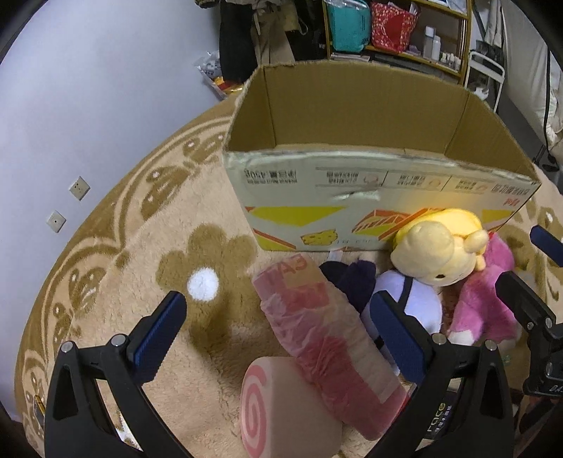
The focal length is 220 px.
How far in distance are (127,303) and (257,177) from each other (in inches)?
7.67

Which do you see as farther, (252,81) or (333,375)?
(252,81)

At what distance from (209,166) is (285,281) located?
19.8cm

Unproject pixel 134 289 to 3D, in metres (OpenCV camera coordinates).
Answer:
(-0.152, 0.062, 0.187)

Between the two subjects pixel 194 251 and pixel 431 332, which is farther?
pixel 194 251

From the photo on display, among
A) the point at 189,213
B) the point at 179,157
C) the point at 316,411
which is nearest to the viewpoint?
the point at 316,411

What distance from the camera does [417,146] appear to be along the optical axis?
22.7cm

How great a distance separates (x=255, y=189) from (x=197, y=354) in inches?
5.57

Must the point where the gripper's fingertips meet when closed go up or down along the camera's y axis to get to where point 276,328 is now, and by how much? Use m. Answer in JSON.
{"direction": "down", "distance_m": 0.023}

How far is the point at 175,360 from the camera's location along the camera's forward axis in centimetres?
14.9

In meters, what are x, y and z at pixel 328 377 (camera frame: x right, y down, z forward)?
(0.028, 0.081, 0.098)

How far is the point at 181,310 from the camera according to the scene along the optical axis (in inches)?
3.79

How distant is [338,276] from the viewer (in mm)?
153

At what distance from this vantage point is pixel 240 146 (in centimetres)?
12.1

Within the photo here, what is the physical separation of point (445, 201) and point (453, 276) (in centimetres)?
4.9

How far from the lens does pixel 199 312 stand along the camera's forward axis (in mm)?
170

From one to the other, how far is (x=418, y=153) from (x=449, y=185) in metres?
0.179

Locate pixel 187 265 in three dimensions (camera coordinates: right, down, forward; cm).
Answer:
(-8.7, 3.4, 19.6)

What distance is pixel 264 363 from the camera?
113 mm

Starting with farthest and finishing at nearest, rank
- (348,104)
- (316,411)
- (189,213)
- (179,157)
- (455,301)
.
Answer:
(179,157) > (189,213) > (348,104) > (455,301) > (316,411)

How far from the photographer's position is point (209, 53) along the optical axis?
0.843m

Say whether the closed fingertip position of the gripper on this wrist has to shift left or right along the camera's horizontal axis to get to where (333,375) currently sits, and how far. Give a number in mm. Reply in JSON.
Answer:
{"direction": "right", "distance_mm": 31}

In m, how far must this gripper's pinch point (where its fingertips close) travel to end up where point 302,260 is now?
0.026

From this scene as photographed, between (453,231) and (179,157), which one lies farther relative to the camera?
(179,157)

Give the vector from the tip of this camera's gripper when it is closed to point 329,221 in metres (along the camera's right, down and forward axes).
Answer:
(0.034, -0.041, 0.009)

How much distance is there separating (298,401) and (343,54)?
1.196m

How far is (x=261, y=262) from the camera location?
19.1cm
